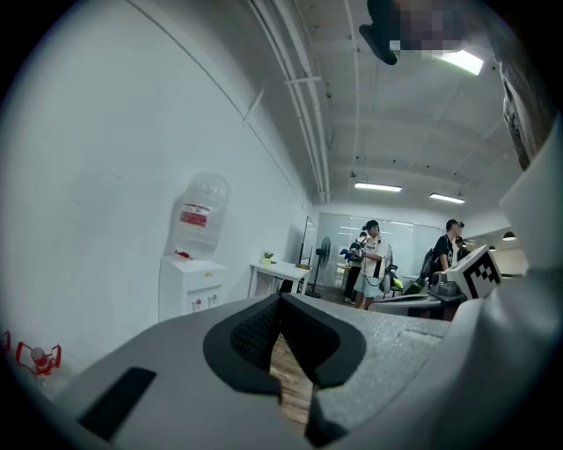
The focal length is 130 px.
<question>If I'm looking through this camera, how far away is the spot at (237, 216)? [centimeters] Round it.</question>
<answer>~125 cm</answer>
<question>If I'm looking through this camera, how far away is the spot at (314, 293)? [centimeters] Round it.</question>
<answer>~301 cm</answer>
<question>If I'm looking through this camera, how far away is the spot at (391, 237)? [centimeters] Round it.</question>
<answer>~366 cm</answer>
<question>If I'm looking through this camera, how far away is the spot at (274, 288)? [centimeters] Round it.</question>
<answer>~222 cm</answer>
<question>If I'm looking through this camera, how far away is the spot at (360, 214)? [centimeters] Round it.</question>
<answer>~419 cm</answer>
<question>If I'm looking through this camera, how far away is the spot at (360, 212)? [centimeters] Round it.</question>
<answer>~420 cm</answer>
